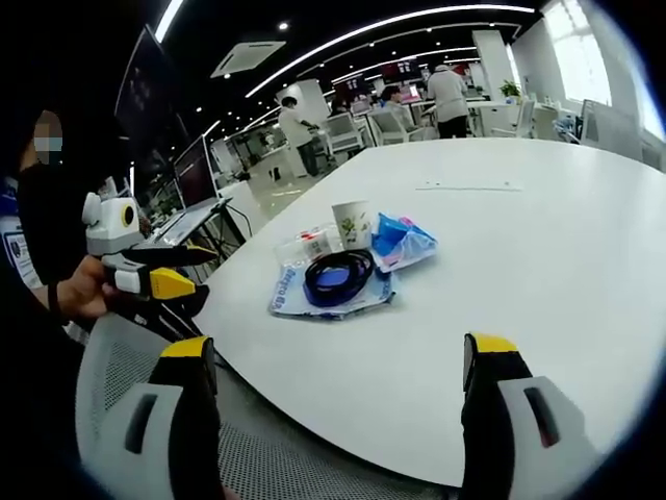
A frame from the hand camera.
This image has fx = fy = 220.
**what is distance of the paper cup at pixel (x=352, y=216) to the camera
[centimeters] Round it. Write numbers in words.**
thirty-six centimetres

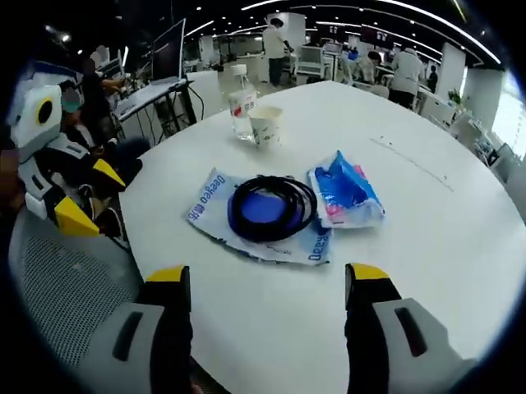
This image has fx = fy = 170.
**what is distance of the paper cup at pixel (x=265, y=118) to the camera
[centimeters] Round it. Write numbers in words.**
twenty-nine centimetres

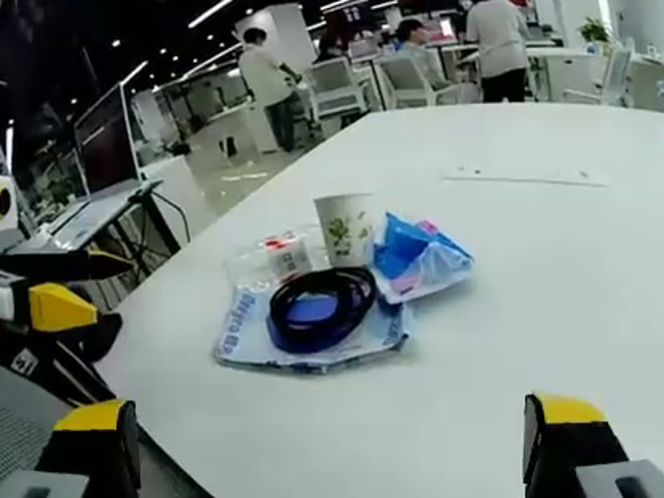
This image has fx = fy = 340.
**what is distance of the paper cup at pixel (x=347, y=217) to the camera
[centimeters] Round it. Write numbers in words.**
thirty-six centimetres

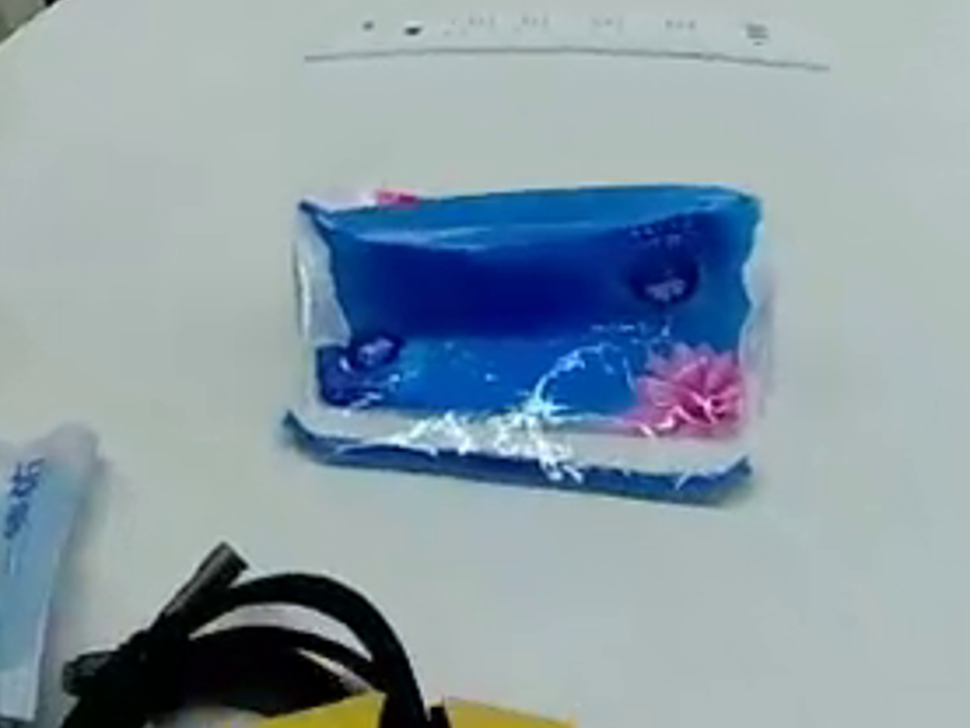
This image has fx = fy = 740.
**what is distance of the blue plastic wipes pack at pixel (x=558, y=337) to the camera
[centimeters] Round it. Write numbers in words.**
twenty centimetres

